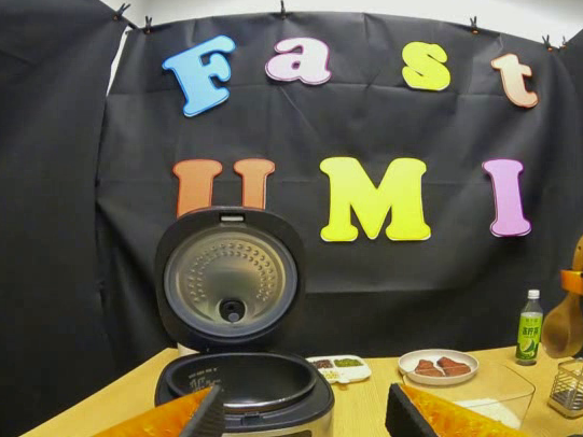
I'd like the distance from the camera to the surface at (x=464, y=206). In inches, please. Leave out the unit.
39.6

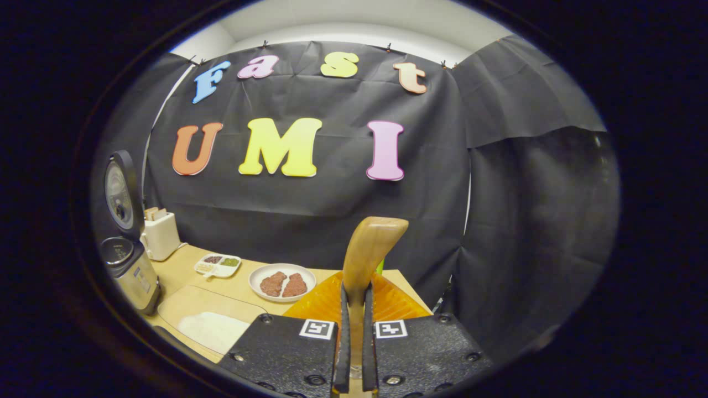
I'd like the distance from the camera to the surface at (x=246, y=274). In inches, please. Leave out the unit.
17.9

